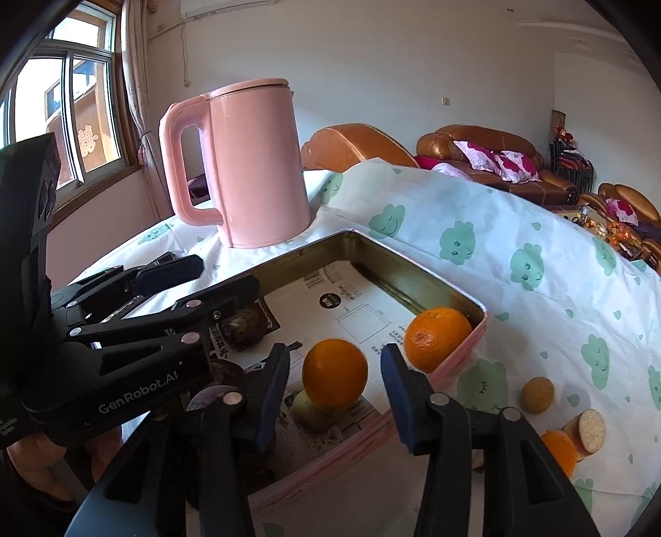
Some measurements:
### Please state which is smaller in reality, the orange located at column 334, row 366 or the pink kettle.
The orange

### To move the orange located at column 334, row 366 onto the spot where the pink kettle located at column 246, row 124 is, which way and how far in camera left/right, up/down and forward/back? (in cm) Roughly is fine.
Left 10 cm, up 22 cm, forward 12 cm

